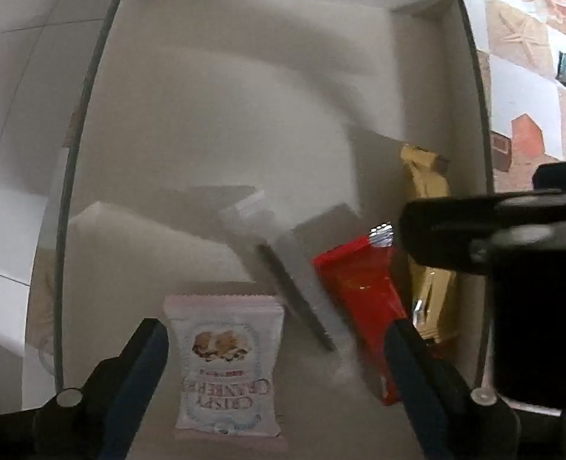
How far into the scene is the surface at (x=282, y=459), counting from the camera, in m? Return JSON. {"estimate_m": 0.165}
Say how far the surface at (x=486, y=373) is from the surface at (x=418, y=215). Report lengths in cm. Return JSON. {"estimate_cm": 10.8}
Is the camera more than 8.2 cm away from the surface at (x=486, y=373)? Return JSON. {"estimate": true}
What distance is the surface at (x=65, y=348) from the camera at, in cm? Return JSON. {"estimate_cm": 14.7}
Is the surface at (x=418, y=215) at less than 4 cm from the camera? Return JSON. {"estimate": false}
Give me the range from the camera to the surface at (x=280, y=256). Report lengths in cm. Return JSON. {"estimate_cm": 17.7}
